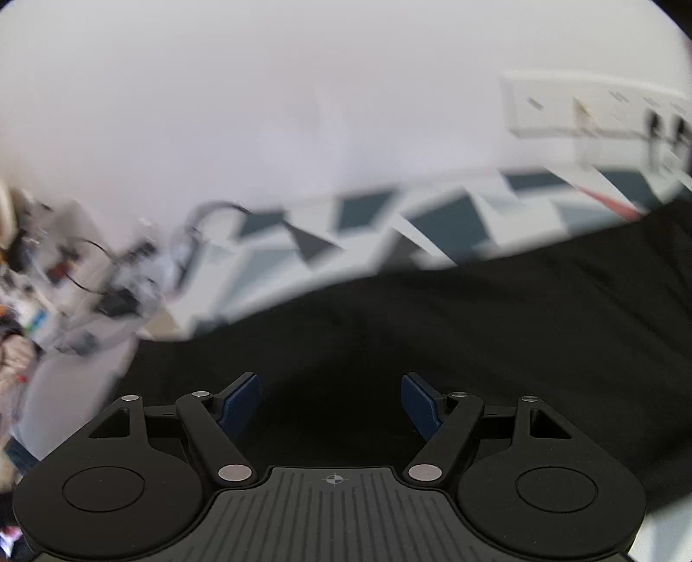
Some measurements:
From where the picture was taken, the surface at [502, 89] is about 14.3 inches away.
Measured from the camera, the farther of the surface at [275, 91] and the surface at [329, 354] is the surface at [275, 91].
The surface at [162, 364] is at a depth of 14.1 inches.
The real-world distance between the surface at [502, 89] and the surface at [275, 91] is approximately 13.8 inches.
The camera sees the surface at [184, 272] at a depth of 21.4 inches.
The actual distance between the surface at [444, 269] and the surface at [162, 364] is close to 13.5 inches.
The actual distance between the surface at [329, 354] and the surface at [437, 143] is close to 14.8 inches.
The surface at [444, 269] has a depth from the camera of 12.0 inches.
